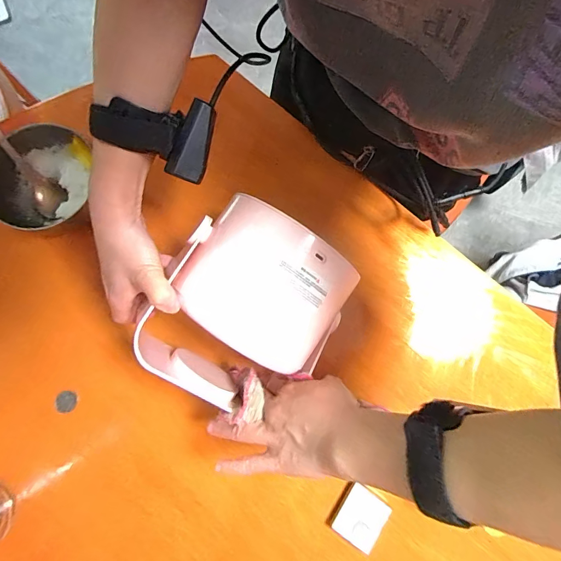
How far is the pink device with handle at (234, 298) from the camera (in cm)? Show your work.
Endpoints: (296, 221), (196, 396)
Real span ≈ 18.5 cm
Span in pixels = sqrt((296 - 196)^2 + (396 - 221)^2) = 202 px
Focal length ≈ 370 px
Depth = focal length * real span / span in pixels = 370 * 18.5 / 202 = 33.9 cm
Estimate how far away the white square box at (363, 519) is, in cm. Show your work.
Endpoints: (374, 492), (346, 541)
Real span ≈ 6.2 cm
Span in pixels = sqrt((374 - 346)^2 + (541 - 492)^2) = 56 px
Depth = focal length * real span / span in pixels = 370 * 6.2 / 56 = 41.0 cm
